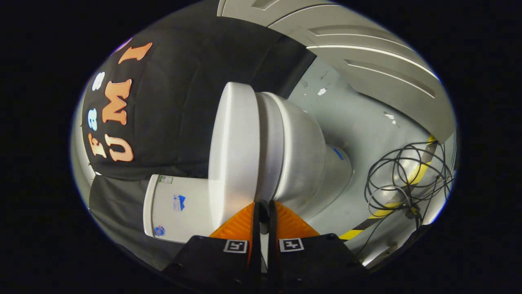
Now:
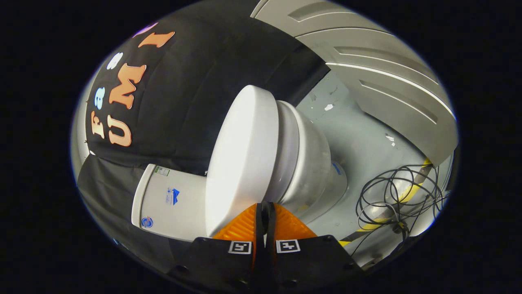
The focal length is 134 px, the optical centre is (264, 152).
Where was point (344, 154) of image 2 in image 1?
[346, 138]
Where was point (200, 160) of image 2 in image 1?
[205, 162]
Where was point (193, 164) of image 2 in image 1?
[199, 168]
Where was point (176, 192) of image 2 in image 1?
[182, 198]
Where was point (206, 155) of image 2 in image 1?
[209, 157]
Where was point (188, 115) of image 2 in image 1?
[183, 120]
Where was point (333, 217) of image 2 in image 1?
[343, 204]
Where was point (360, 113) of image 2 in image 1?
[354, 94]
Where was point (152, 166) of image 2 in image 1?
[156, 177]
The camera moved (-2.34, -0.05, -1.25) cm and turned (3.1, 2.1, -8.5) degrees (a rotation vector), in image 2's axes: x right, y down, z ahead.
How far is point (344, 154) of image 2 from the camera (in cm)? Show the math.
In image 1: (346, 138)
Lens distortion: too large to triangulate
Depth by eye ≈ 45.8 cm
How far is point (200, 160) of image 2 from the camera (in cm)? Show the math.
In image 1: (205, 162)
Lens distortion: too large to triangulate
Depth by eye ≈ 114.0 cm
